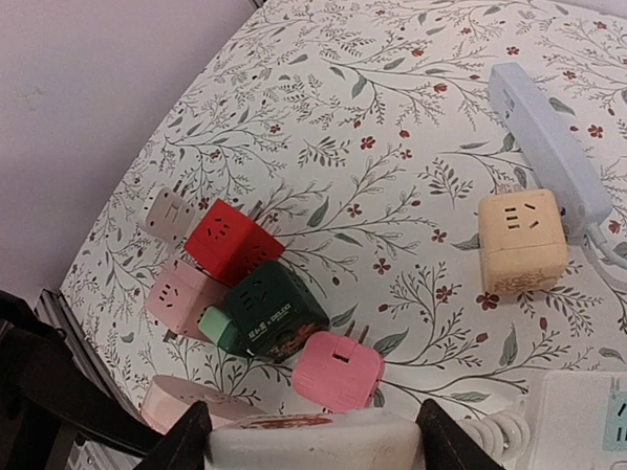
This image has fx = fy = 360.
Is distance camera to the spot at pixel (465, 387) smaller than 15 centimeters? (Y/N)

N.

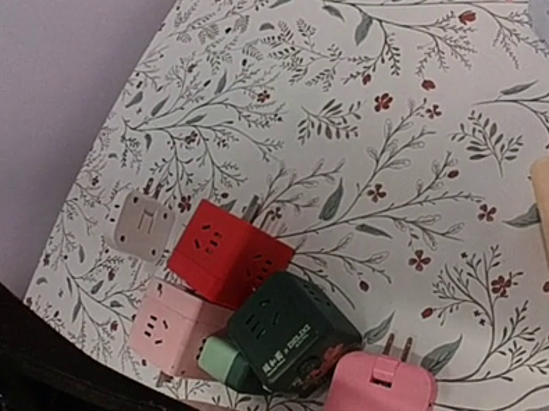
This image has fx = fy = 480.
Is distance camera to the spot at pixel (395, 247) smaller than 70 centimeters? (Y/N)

Y.

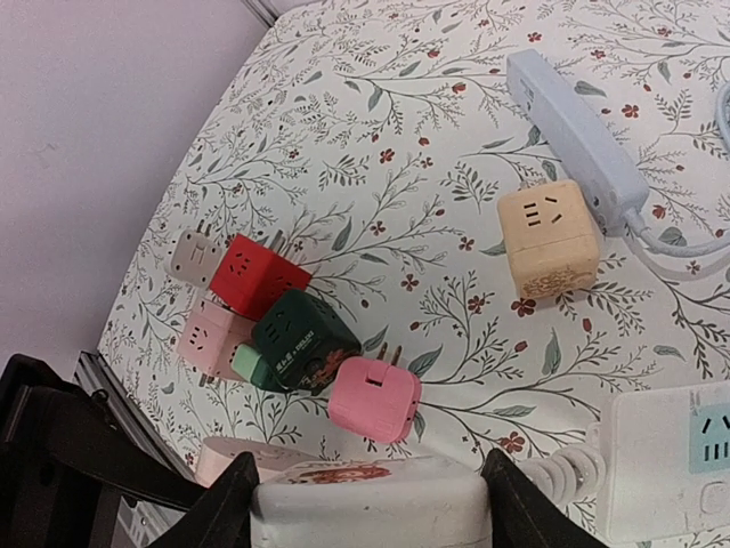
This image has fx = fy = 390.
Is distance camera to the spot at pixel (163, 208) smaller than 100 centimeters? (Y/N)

Y.

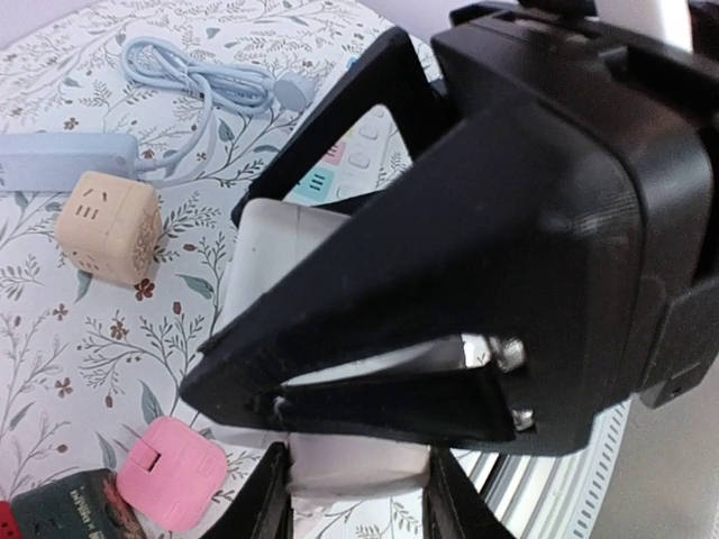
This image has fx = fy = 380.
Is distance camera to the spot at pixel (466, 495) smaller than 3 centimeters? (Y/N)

N.

